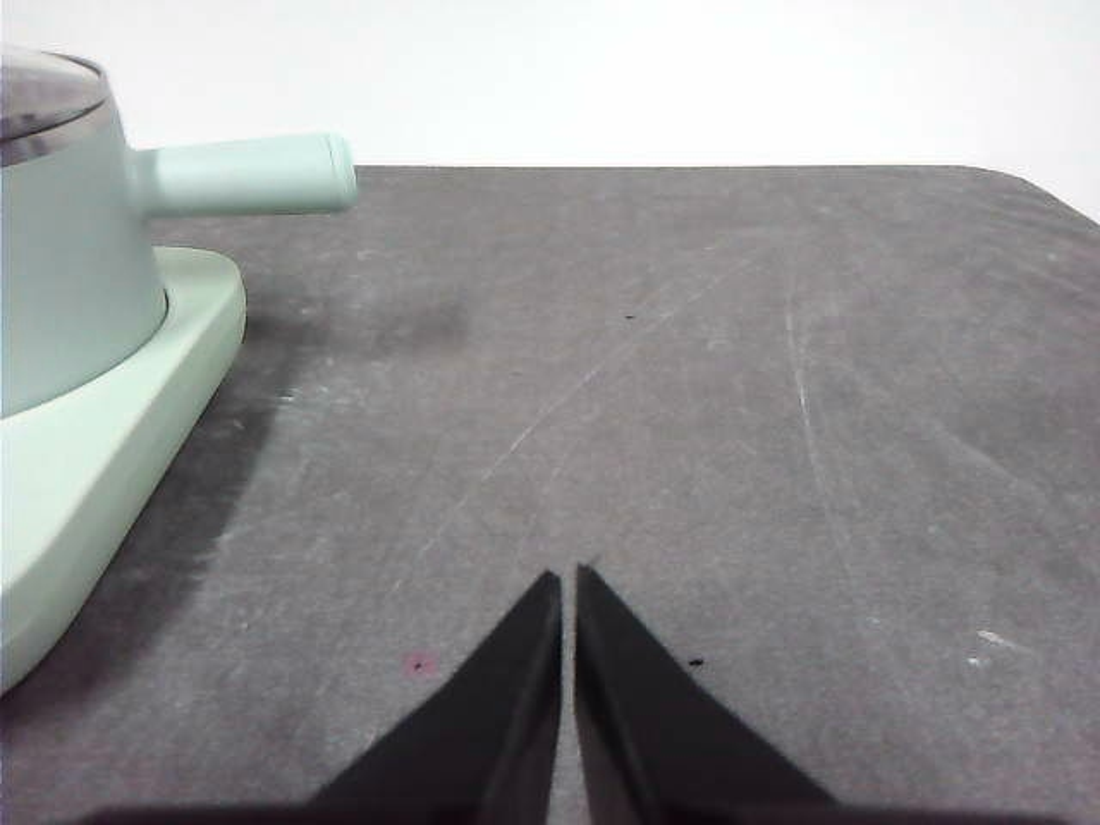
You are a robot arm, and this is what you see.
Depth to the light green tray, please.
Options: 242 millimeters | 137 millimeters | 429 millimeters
242 millimeters
